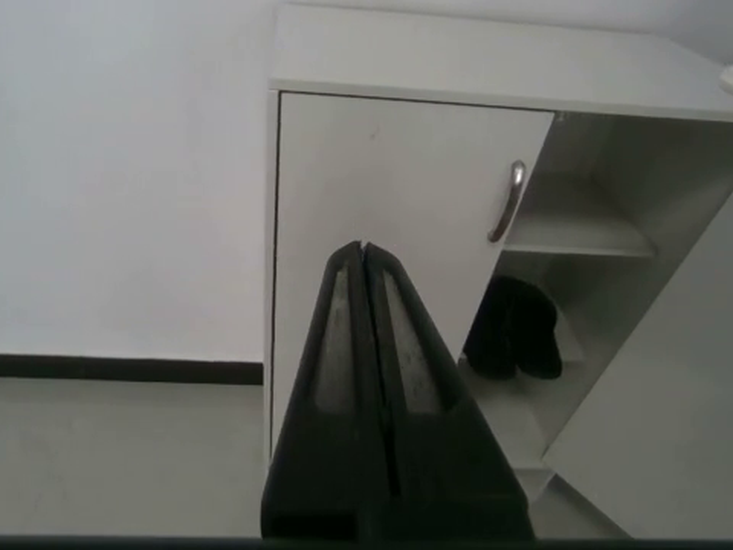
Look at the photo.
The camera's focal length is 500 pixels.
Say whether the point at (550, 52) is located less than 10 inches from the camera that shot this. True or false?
false
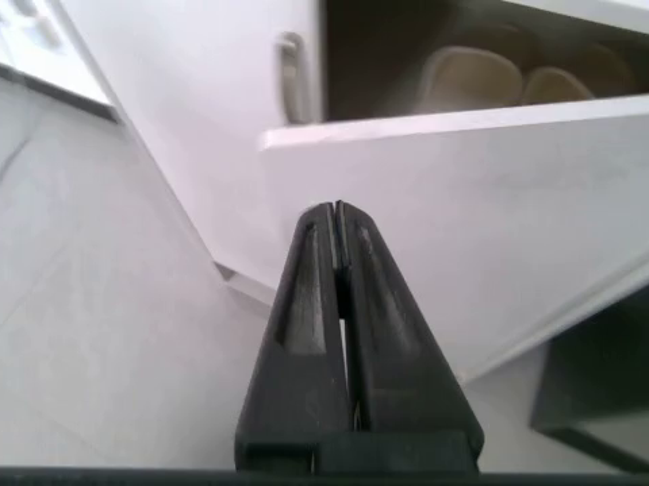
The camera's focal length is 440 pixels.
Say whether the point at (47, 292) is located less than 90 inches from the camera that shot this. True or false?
true
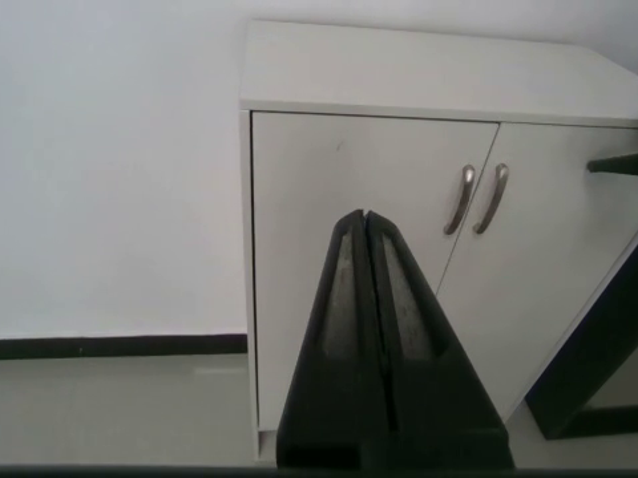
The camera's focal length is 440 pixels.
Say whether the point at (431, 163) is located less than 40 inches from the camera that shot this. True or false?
true
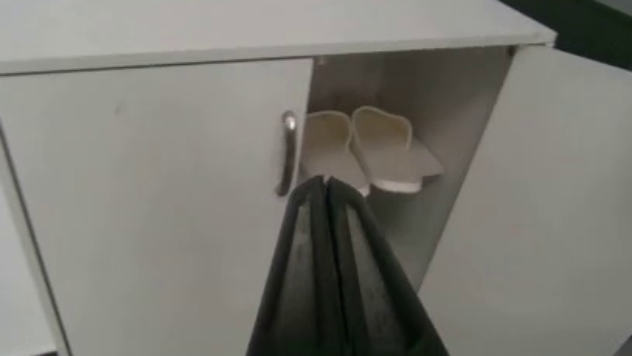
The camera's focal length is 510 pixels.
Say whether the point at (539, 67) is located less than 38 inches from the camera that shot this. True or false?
true
